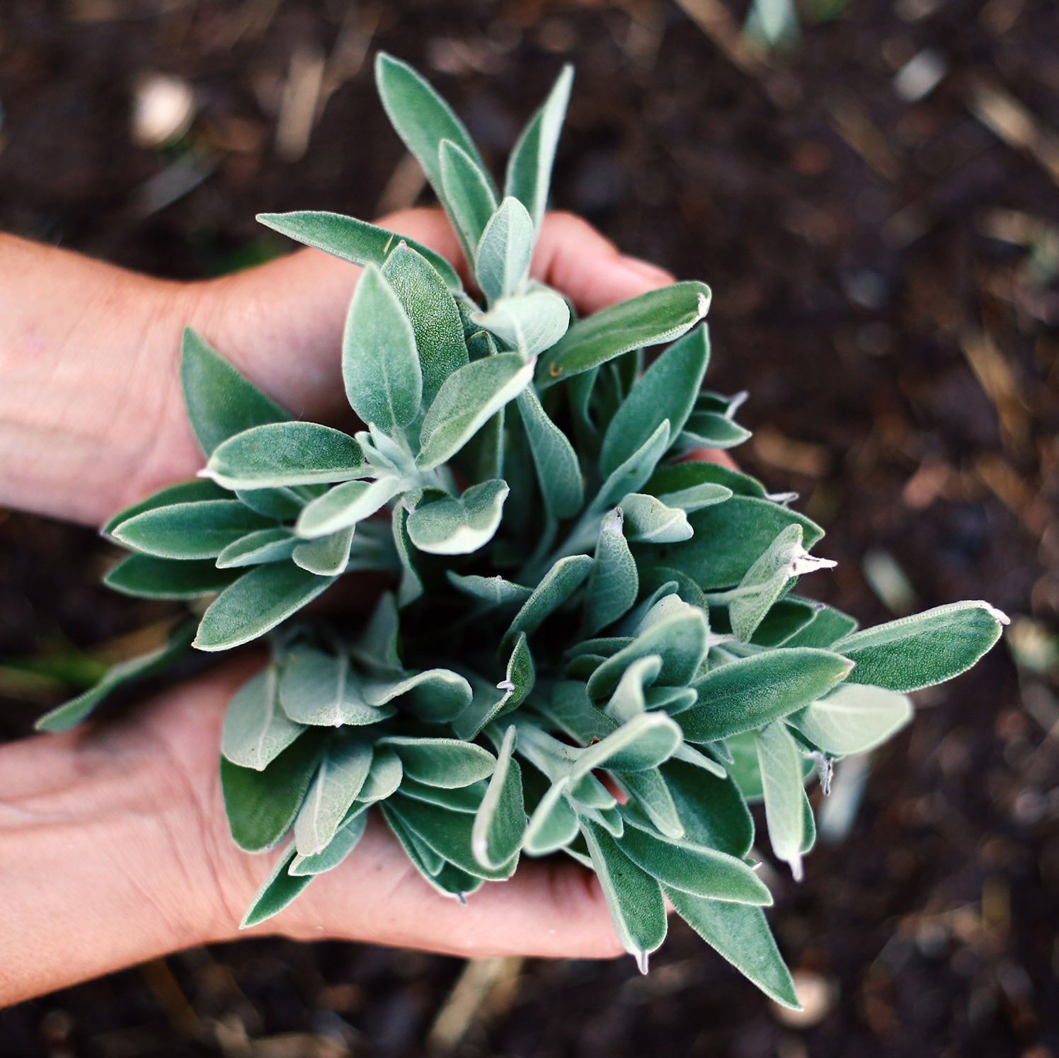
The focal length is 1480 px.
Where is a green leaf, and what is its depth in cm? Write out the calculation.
Pixel: (352, 239)
Opposite edges: (258, 214), (454, 269)
Span in pixels = √((454 − 258)² + (269 − 214)²) = 204 px
Actual span ≈ 4.7 cm
Depth = focal length × actual span ÷ span in pixels = 1480 × 4.7 ÷ 204 = 34.1 cm
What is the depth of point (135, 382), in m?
0.449
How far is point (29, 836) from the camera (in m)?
0.423
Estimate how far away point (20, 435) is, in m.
0.457
